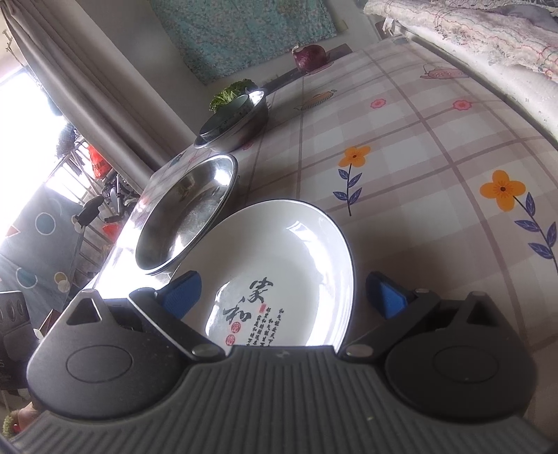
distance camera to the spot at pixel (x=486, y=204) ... 13.4 cm
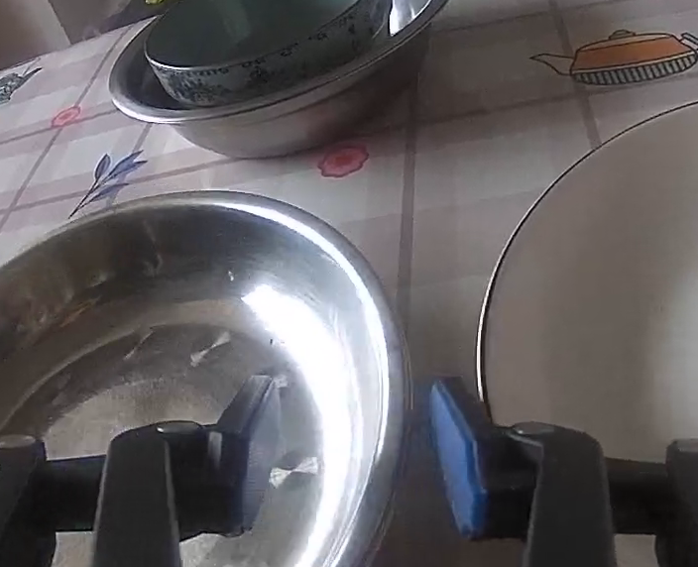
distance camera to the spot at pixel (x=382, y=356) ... 18.1 cm
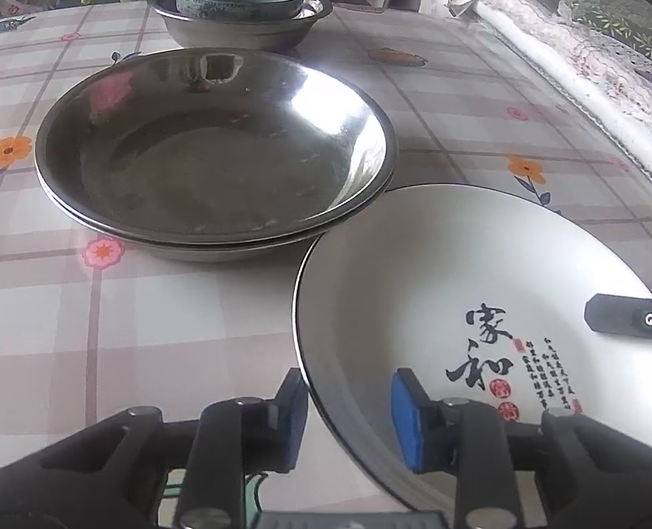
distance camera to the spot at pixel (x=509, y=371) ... 19.0 cm
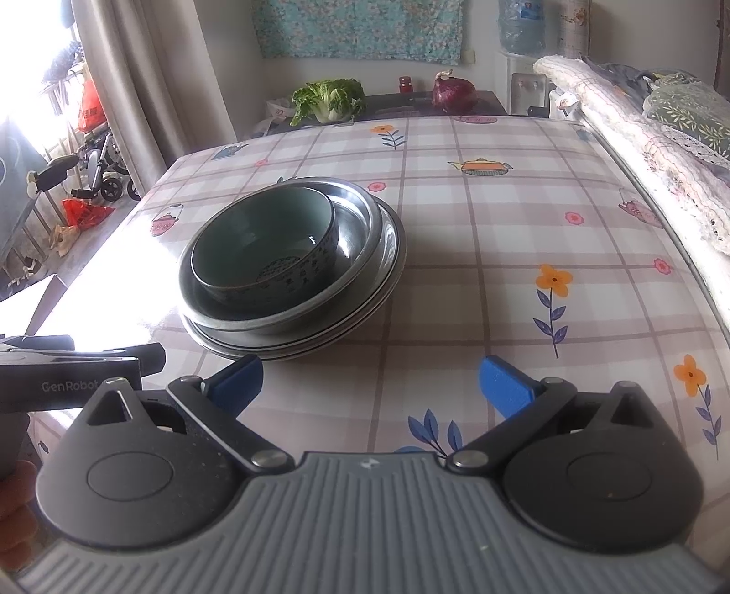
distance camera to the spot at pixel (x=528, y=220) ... 30.5 cm
